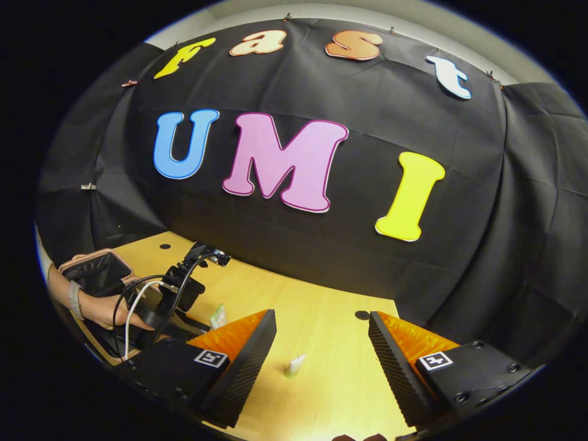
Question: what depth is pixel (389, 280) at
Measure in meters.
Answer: about 0.621 m

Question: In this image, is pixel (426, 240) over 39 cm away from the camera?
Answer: yep

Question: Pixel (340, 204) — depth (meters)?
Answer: about 0.586 m

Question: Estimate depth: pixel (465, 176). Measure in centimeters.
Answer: about 46.3 cm

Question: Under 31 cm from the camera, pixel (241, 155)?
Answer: nope

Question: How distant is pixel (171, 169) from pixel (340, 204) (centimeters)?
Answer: about 69.1 cm

